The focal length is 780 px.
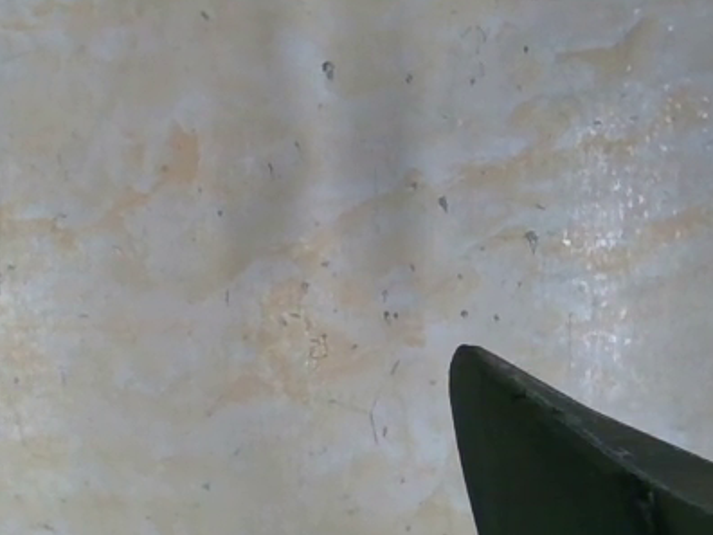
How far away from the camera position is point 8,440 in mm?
284

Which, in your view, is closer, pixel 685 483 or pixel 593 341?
pixel 685 483

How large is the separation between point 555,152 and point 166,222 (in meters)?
0.129

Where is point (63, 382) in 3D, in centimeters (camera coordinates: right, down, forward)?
(-10.9, 4.3, 27.8)

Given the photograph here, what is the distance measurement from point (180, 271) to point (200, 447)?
6.6cm

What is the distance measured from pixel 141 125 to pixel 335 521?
15.6 centimetres

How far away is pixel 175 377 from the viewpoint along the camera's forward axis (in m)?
0.275

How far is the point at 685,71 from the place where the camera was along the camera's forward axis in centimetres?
24.6

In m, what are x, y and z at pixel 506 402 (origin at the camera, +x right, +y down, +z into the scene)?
(0.022, 0.020, 0.122)

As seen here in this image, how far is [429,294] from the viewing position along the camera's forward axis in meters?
0.264

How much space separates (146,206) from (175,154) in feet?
0.069

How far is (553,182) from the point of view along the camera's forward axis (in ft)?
0.835

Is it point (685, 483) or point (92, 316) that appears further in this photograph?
point (92, 316)

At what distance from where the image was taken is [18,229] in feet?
0.878

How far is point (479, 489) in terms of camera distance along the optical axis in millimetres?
136

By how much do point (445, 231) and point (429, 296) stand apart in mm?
22

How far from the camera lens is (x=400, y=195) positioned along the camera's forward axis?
25.8cm

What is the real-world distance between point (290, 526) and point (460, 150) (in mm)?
146

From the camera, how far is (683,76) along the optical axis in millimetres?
246

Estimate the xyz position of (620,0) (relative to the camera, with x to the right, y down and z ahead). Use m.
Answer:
(0.077, -0.079, 0.243)

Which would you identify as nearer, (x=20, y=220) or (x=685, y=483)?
(x=685, y=483)
